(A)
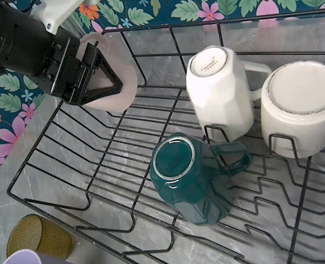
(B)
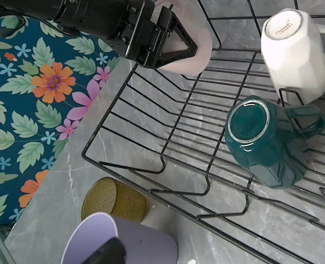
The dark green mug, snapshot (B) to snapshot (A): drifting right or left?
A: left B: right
A
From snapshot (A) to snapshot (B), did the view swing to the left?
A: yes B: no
A
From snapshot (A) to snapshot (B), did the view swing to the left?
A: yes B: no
A
